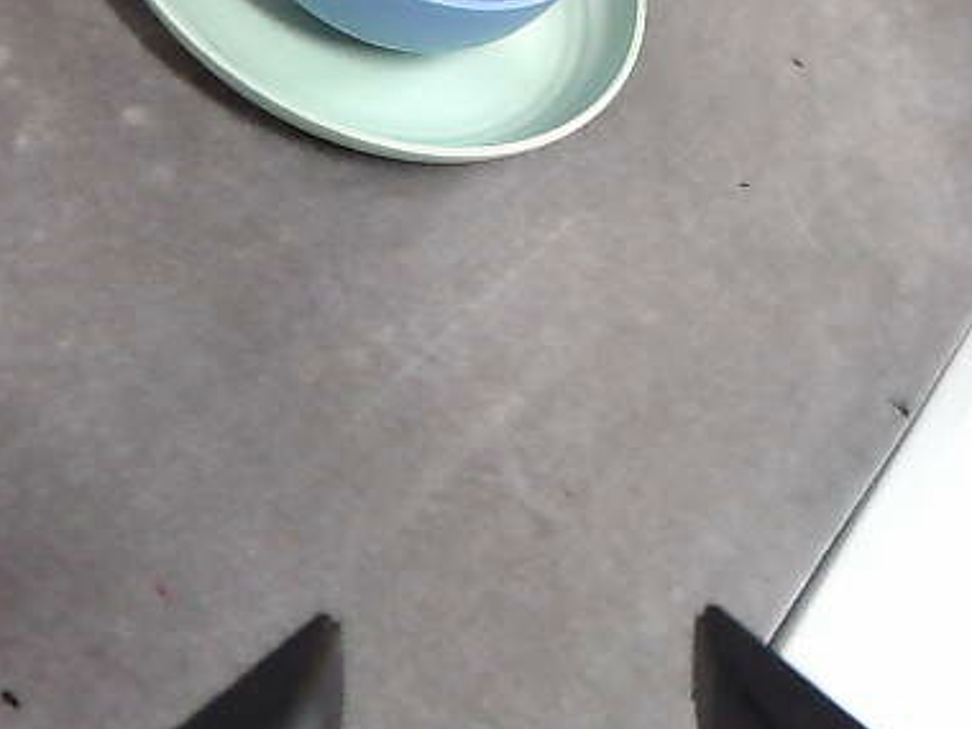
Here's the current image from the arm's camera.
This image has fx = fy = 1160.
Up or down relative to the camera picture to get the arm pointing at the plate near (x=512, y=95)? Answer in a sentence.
The gripper should go up.
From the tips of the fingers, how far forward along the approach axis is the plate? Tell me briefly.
32.9 cm more.
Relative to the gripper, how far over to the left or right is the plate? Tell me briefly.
0.5 cm to the left, roughly.
